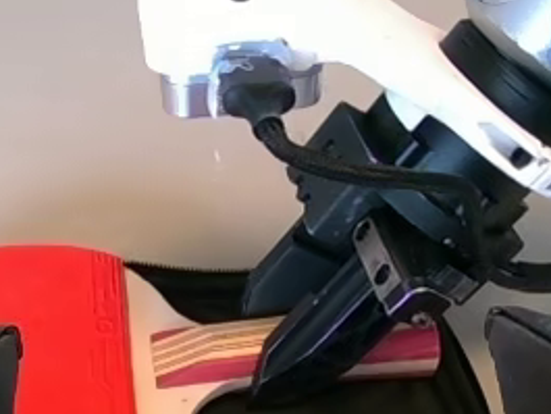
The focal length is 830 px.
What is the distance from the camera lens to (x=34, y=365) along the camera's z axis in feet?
0.91

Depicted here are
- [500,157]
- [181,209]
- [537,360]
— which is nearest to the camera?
[537,360]

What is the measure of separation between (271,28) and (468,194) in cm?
6.9

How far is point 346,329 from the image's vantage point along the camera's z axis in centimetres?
26.4

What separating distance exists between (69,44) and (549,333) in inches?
18.05

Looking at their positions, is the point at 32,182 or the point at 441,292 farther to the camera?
the point at 32,182

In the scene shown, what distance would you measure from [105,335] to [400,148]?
121 mm

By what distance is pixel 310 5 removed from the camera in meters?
0.23

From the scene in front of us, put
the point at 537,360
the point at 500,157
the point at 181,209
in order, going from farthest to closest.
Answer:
the point at 181,209, the point at 500,157, the point at 537,360

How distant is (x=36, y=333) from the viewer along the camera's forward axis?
288 mm

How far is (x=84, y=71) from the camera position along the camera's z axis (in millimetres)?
496

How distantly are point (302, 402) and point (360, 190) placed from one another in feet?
0.27

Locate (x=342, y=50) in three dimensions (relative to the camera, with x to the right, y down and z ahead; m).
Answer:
(0.017, -0.041, 0.228)

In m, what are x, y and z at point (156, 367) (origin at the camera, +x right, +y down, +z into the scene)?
(-0.042, 0.056, 0.283)

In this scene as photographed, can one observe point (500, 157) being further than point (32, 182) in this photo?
No

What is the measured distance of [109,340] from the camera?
28.8cm

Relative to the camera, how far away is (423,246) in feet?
0.80

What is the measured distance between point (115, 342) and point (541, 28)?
0.550 ft

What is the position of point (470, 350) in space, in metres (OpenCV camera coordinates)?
(0.075, 0.056, 0.319)

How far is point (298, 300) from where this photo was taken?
29.0cm

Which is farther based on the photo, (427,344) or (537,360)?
(427,344)

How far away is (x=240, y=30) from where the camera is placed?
0.22 m
